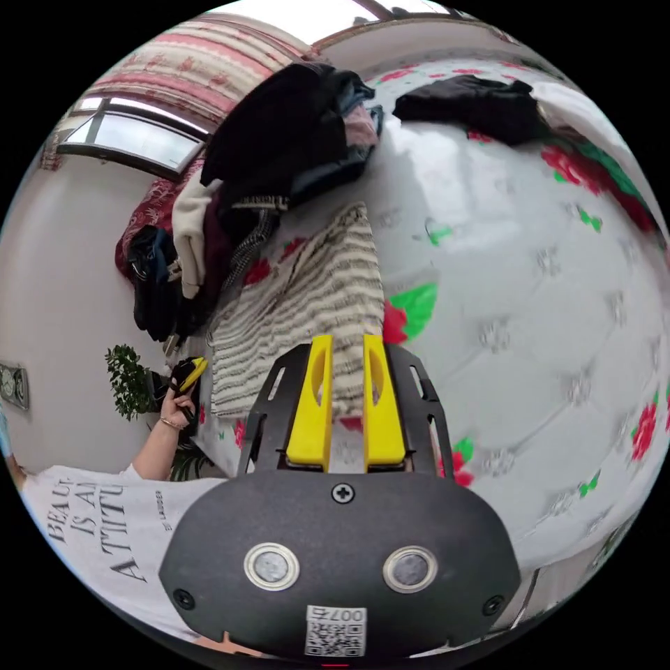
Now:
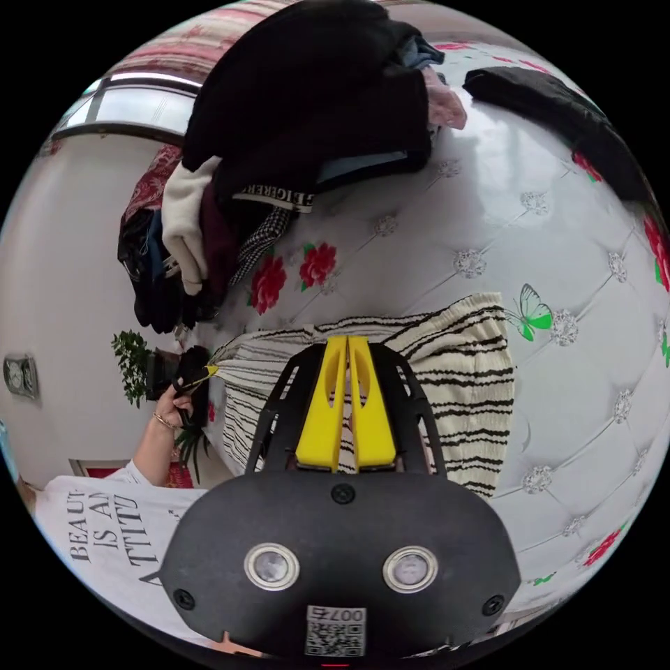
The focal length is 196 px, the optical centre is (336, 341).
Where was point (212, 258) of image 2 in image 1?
[211, 259]
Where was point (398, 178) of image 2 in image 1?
[345, 187]
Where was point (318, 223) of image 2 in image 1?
[293, 228]
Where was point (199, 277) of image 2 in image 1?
[197, 280]
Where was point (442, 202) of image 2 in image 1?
[372, 193]
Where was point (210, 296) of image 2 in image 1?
[204, 300]
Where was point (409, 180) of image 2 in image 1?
[352, 186]
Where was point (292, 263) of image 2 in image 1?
[274, 259]
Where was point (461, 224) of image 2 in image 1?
[384, 201]
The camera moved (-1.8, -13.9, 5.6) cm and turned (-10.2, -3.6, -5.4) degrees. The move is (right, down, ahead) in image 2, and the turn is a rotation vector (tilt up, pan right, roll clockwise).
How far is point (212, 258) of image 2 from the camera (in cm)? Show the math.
Match in image 1: (211, 259)
Lens distortion: too large to triangulate
Estimated depth ≈ 30.4 cm
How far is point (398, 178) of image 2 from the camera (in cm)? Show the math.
Match in image 1: (345, 187)
Lens distortion: too large to triangulate
Estimated depth ≈ 21.4 cm
